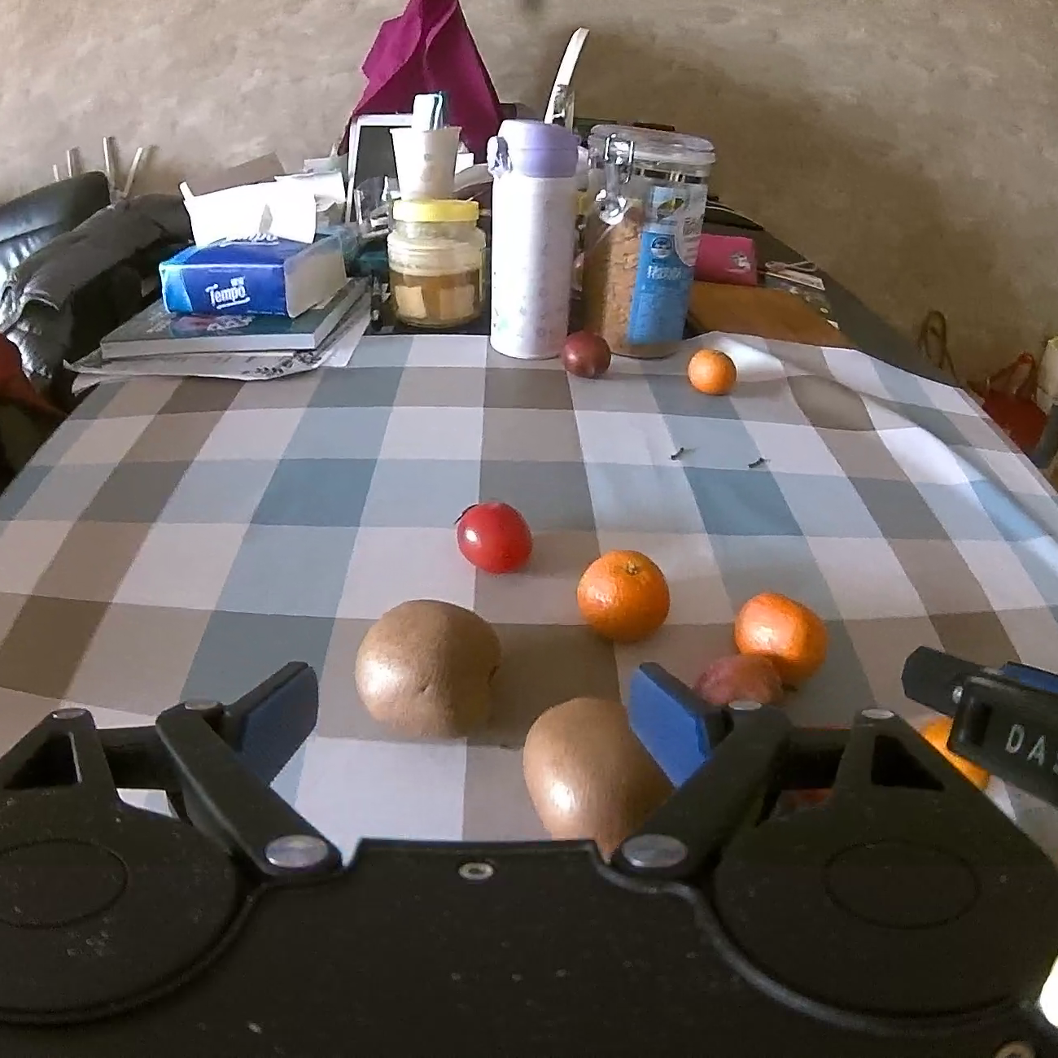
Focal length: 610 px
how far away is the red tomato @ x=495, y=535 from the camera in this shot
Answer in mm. 290
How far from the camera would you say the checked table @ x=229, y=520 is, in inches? 13
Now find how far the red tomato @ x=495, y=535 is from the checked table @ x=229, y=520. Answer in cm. 16
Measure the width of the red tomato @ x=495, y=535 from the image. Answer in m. 0.04
